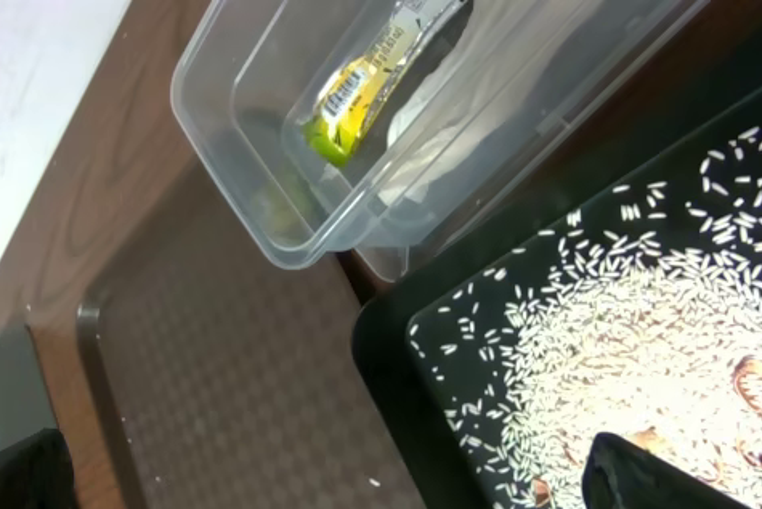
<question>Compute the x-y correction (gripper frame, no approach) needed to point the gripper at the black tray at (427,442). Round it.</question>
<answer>right by 5 centimeters; down by 11 centimeters</answer>
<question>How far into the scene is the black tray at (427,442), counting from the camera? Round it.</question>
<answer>27 centimeters</answer>
